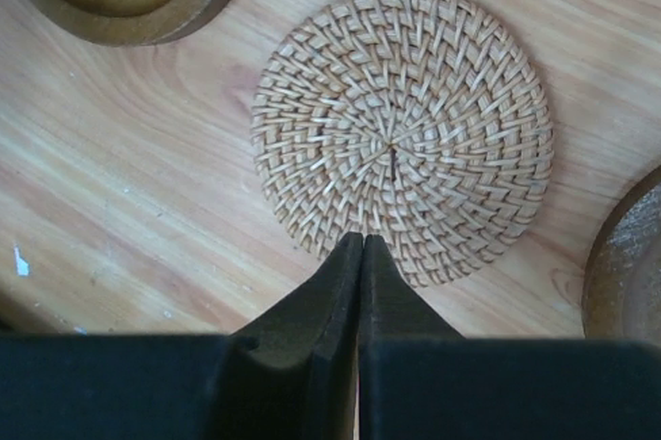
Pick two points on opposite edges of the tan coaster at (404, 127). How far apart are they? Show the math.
Physical span ≈ 9.7 cm
Edges: (260, 85), (549, 173)
Span in pixels = sqrt((549 - 260)^2 + (173 - 85)^2) = 302 px
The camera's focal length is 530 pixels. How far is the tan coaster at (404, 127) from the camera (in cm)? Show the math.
Depth = focal length * physical span / span in pixels = 530 * 9.7 / 302 = 17.0 cm
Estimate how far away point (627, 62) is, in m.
0.15
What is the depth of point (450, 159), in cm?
16.4
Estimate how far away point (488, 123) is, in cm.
15.7
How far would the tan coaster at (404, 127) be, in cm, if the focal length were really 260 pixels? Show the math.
Depth = focal length * physical span / span in pixels = 260 * 9.7 / 302 = 8.4 cm
